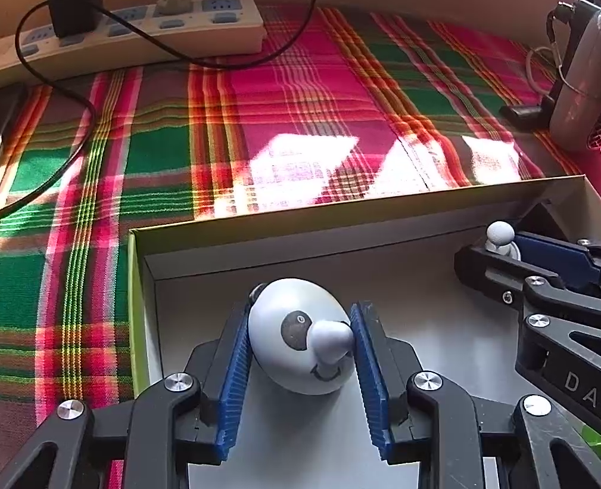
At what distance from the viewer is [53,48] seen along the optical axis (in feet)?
0.676

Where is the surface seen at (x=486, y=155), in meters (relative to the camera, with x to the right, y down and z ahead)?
(0.126, -0.058, 0.219)

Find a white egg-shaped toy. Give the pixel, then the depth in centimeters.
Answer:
[287, 350], 10.5 centimeters

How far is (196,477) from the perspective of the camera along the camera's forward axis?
0.104 m

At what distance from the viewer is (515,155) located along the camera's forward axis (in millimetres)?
227

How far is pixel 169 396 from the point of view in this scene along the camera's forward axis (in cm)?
7.3

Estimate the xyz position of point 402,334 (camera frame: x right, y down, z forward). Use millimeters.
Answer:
(42, 37, 144)

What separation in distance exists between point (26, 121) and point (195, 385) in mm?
235

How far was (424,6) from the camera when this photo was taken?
1.177 ft

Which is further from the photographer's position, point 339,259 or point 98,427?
point 339,259

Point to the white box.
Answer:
(332, 219)

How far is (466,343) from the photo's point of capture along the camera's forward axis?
0.144 meters

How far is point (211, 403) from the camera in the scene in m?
0.073

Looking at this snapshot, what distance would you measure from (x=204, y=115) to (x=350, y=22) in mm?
218

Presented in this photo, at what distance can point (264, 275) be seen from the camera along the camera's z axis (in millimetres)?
150

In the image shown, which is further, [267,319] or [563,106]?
[563,106]

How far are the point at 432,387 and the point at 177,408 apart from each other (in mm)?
56

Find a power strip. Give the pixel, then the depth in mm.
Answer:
[124,34], 219 mm

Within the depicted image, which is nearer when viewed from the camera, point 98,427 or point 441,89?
point 98,427

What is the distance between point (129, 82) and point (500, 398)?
0.291 metres
